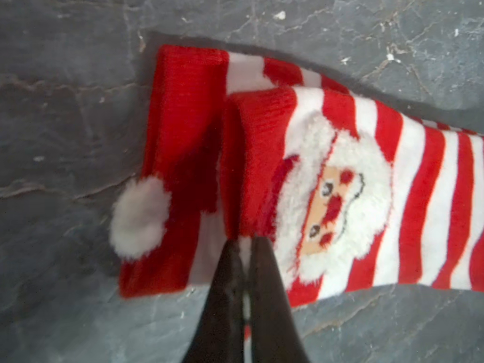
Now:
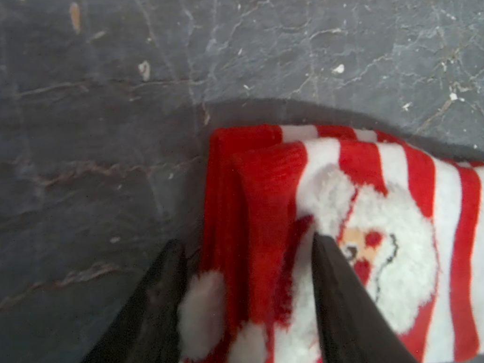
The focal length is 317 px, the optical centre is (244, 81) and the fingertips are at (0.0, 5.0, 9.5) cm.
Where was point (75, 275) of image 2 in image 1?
out of view
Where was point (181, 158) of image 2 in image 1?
[114, 83]
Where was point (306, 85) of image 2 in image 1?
[247, 27]
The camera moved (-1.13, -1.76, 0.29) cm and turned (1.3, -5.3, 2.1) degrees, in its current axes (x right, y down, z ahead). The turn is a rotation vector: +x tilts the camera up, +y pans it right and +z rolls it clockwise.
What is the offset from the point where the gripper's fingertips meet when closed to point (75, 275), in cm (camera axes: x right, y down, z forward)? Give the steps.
Same point in image 1: out of view, so can't triangulate
Depth by eye ≈ 8.5 cm
Right of the camera ≈ -4.6 cm
Down from the camera ≈ 4.9 cm
From the fingertips = (right, down, depth) − fingertips = (-4.6, 4.9, 8.5) − (0.0, 5.0, 9.5) = (-4.6, -0.1, -1.0) cm
Between the fingers? maybe
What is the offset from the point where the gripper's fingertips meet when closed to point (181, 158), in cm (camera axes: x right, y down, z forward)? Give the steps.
Same point in image 1: (114, 83)
Lens distortion: small
Without the rotation = (114, 83) rotated by (-1.3, 5.3, -2.1) degrees = (147, 94)
Disparity in y = 94 − 158 = -64 px
Pixels from centre = 94 − 81 = 13 px
Depth = (focal length × move down − pixels from centre × move ahead) ÷ disparity = (317 × (-1.76) − 13 × 0.29) ÷ (-64) = (-557.92 − 3.77) ÷ (-64) = -561.69 ÷ (-64) = 8.8 cm
Right of the camera = (x − centre x) × depth ÷ focal length = (181 − 244) × 8.8 ÷ 317 = -1.7 cm
Down from the camera = (y − centre y) × depth ÷ focal length = (158 − 81) × 8.8 ÷ 317 = 2.1 cm
From the fingertips = (right, down, depth) − fingertips = (-1.7, 2.1, 8.8) − (0.0, 5.0, 9.5) = (-1.7, -2.9, -0.7) cm
Between the fingers? no
